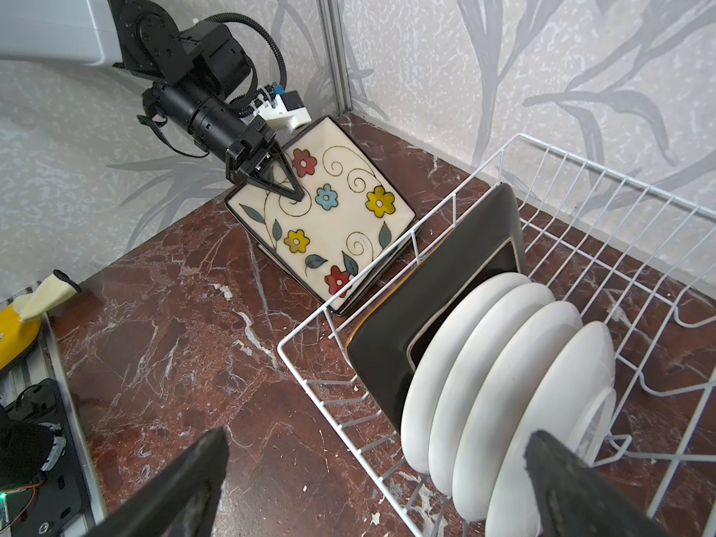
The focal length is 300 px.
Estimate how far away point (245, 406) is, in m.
0.395
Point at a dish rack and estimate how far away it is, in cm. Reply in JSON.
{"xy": [632, 252], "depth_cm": 46.2}
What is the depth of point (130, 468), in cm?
36.8
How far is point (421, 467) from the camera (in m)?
0.249
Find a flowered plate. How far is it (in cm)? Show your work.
Location: (325, 233)
Edge pixels: (272, 255), (372, 164)
Span in pixels = sqrt((372 - 272)**2 + (255 - 164)**2) = 135 px
Actual span ~ 20.6 cm
Depth = focal length * actual span / span in pixels = 300 * 20.6 / 135 = 45.8 cm
